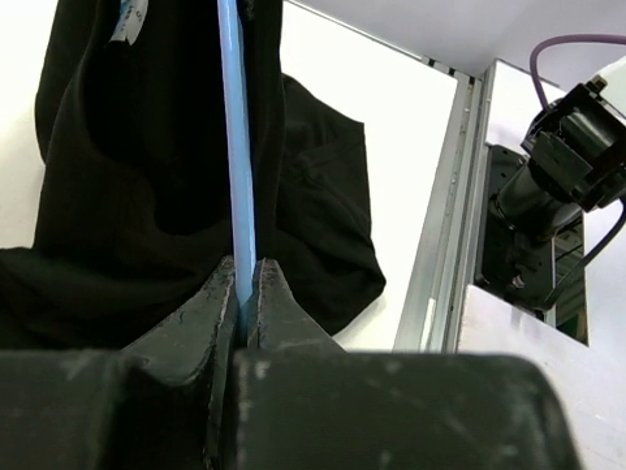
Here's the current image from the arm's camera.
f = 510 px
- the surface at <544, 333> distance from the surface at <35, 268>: 40 cm
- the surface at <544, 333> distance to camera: 45 cm
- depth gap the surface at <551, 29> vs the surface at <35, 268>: 37 cm
